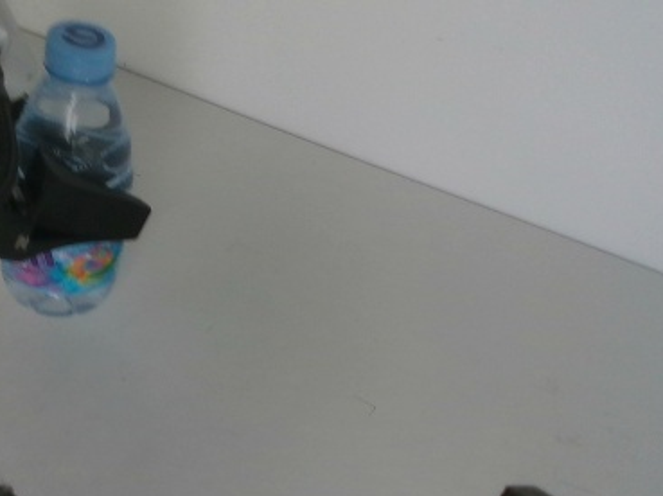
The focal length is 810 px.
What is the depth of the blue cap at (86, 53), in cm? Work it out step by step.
Real span ≈ 3.0 cm
Edge pixels: (45, 53), (114, 53)
Span in the image = 114 - 45 = 69 px
Distance from the camera = focal length × real span / span in the image = 810 × 3.0 / 69 = 35.2 cm
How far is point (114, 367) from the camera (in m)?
0.500
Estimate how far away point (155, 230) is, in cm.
59.4
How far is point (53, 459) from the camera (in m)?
0.453
